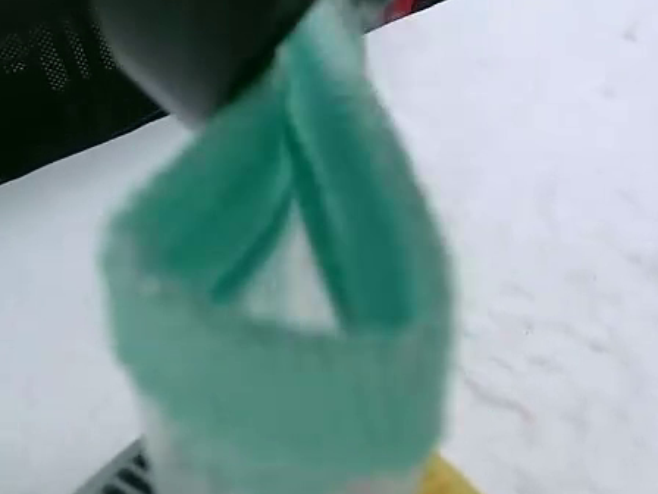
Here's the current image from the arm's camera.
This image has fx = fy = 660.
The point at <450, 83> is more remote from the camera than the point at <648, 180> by 4.2 inches.
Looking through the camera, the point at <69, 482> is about 10.5 inches away.
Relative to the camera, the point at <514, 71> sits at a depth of 19.0 inches.
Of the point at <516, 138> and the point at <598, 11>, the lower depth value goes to the point at <516, 138>.
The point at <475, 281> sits 13.0 inches from the camera.
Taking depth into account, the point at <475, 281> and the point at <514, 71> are 8.5 inches apart.
